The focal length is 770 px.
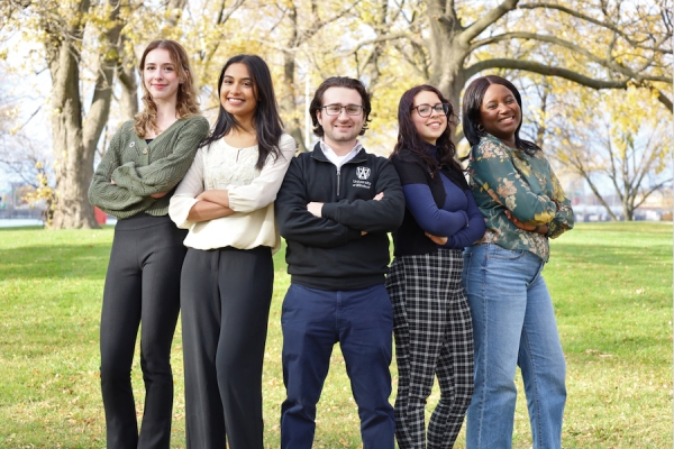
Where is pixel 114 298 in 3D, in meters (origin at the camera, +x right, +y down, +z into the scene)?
(-1.13, 0.37, 3.89)

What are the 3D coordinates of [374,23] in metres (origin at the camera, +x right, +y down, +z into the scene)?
(1.03, -5.51, 20.94)

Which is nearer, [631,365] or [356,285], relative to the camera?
[356,285]

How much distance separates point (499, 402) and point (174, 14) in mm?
14153

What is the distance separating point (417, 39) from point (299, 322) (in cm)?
1531

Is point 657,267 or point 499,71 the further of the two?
point 499,71

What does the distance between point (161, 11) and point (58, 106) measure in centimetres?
555

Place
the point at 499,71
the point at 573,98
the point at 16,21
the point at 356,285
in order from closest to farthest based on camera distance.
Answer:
the point at 356,285
the point at 16,21
the point at 499,71
the point at 573,98

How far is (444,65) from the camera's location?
1523cm

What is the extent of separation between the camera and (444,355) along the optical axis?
3.89 metres

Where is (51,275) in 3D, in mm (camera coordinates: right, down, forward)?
(-4294, 768, 11516)

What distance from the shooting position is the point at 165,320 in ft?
12.8

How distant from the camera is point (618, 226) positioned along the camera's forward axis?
3005 centimetres

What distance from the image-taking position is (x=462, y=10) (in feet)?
65.4

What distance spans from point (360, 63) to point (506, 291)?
19927mm

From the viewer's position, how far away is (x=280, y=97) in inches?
952

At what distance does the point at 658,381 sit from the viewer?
6617mm

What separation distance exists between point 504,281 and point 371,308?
2.37 feet

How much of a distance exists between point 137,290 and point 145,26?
12242mm

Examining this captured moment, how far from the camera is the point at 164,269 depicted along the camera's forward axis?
12.7 feet

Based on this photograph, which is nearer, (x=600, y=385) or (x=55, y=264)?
(x=600, y=385)

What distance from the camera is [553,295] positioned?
11125 millimetres

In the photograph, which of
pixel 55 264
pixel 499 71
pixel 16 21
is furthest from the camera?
pixel 499 71
